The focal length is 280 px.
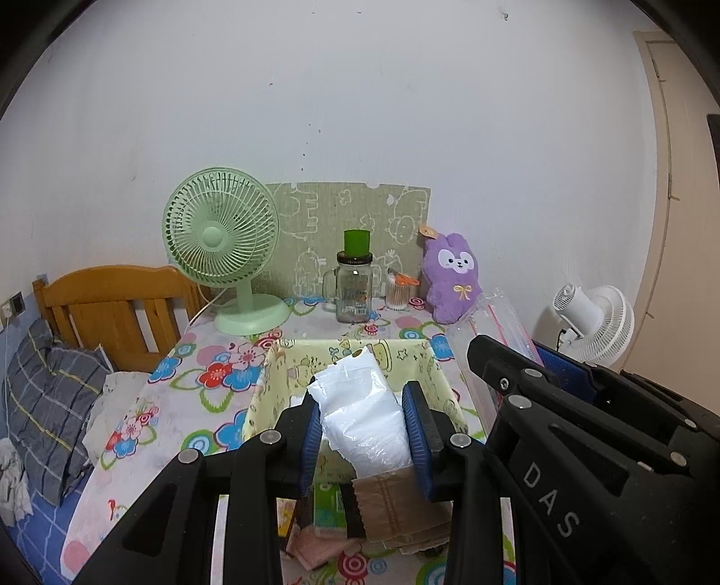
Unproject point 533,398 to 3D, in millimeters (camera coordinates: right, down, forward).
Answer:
(53, 26, 72)

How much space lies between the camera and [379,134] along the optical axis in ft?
1.76

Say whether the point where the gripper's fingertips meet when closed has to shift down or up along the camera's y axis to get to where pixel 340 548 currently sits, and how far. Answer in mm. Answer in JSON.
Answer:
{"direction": "down", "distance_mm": 177}

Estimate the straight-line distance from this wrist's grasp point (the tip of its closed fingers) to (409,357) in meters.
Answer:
0.22

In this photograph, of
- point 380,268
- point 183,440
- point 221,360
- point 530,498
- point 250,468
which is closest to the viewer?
point 530,498

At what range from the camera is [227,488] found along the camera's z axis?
0.06 meters

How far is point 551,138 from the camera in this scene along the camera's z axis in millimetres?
540

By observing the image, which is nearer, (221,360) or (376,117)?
(221,360)

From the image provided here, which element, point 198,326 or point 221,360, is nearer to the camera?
point 221,360

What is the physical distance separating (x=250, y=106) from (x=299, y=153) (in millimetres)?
178

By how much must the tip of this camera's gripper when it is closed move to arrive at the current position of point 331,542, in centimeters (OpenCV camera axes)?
(-2.8, 17.2, 5.7)

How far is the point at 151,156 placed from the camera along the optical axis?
47.0 centimetres

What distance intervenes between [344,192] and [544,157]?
58.2 centimetres

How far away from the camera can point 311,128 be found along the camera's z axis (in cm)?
51.5

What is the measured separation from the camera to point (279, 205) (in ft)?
1.94

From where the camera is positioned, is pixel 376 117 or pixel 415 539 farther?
pixel 376 117

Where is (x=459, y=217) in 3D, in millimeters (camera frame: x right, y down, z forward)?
(242, -244, 640)

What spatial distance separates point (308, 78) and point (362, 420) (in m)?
0.69

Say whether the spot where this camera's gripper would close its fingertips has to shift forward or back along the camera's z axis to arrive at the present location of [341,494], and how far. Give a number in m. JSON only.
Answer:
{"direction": "forward", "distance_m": 0.086}

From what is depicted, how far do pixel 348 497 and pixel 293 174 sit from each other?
0.61 meters

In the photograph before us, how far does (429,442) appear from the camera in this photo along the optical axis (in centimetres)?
7.4

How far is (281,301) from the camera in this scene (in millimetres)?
618

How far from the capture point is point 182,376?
1.277ft

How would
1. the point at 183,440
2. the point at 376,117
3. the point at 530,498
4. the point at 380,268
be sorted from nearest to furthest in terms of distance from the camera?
1. the point at 530,498
2. the point at 183,440
3. the point at 376,117
4. the point at 380,268

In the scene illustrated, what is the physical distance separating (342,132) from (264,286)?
420 mm

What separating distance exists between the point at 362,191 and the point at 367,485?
0.62 metres

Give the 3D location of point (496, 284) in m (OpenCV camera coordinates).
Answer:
(0.385, -0.086, 0.732)
